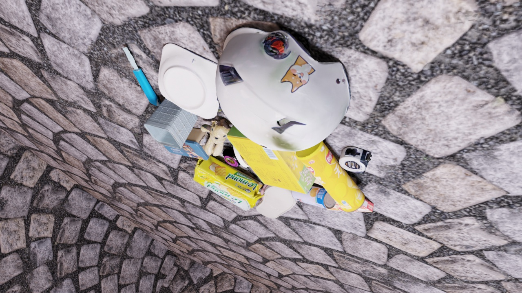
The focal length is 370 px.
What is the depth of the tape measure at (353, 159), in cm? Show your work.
Edges: (340, 154), (367, 164)
True span ≈ 6.6 cm
Span in pixels = √((367 − 340)² + (164 − 154)²) = 29 px
Distance = focal length × true span / span in pixels = 370 × 6.6 / 29 = 84.2 cm
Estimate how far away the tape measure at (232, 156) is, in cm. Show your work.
Edges: (227, 148), (235, 167)
True span ≈ 6.3 cm
Span in pixels = √((235 − 227)² + (167 − 148)²) = 21 px
Distance = focal length × true span / span in pixels = 370 × 6.3 / 21 = 111.0 cm
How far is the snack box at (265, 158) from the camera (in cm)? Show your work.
Edges: (229, 141), (315, 178)
True span ≈ 23.8 cm
Span in pixels = √((315 − 229)² + (178 − 141)²) = 94 px
Distance = focal length × true span / span in pixels = 370 × 23.8 / 94 = 93.7 cm
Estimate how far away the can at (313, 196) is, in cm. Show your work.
Edges: (291, 191), (335, 202)
True span ≈ 13.0 cm
Span in pixels = √((335 − 291)² + (202 − 191)²) = 45 px
Distance = focal length × true span / span in pixels = 370 × 13.0 / 45 = 106.9 cm
